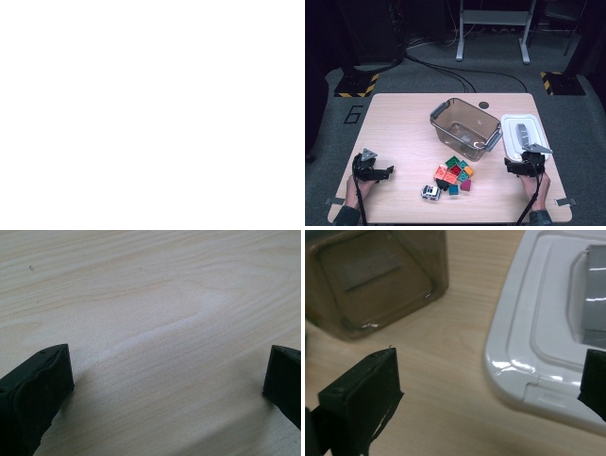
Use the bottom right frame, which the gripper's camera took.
Identify the one closer to the camera: pixel (501,303) or pixel (604,392). Answer: pixel (604,392)
What depth does the camera see the white lid at (573,324) at? No need to be exact. Answer: 16 centimetres
depth from camera for the table at (456,371)
No need to be exact. Answer: 17 centimetres
How far is pixel (594,303) from me, looking through this camera? No need to be exact. Answer: 15 centimetres
I'm wondering how far pixel (501,351) is from the table at (456,371). No need to be exact. Answer: 4 centimetres
Please give distance of the white lid at (573,324) from pixel (450,423). No need to be exact. Answer: 13 centimetres
